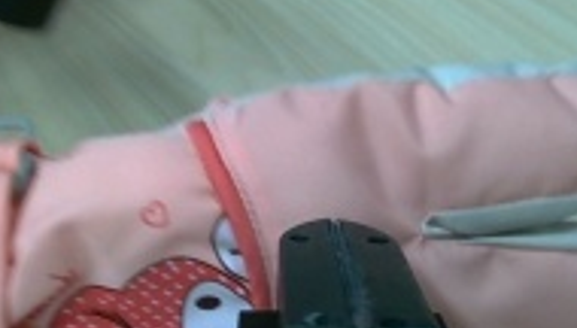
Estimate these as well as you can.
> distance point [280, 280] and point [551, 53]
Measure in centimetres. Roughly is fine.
about 22 cm
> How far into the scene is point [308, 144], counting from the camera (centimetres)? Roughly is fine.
about 11 cm
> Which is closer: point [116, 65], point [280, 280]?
point [280, 280]
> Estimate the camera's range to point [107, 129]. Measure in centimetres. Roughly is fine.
about 27 cm
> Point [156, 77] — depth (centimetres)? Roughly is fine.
about 28 cm
